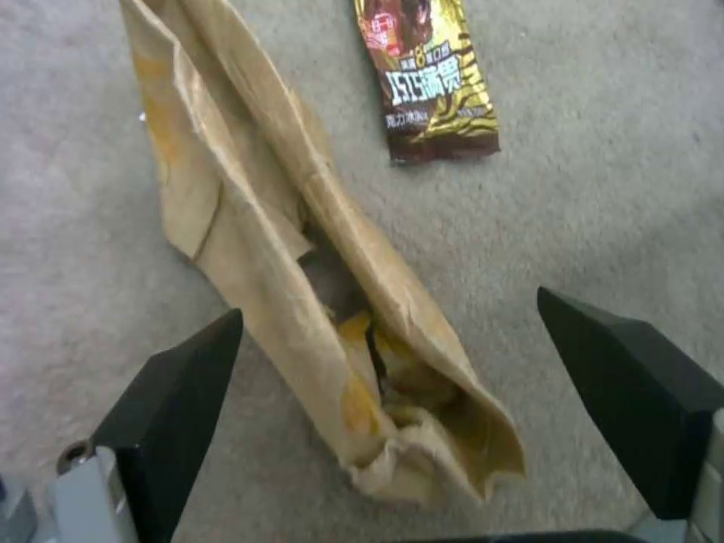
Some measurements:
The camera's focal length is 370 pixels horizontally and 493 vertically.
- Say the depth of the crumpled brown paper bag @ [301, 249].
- 0.166 m.
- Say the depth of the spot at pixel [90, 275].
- 0.144 m.
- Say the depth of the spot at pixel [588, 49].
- 0.270 m.
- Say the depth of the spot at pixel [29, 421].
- 0.130 m.
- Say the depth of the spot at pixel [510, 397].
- 0.196 m.
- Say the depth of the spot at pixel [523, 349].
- 0.204 m.
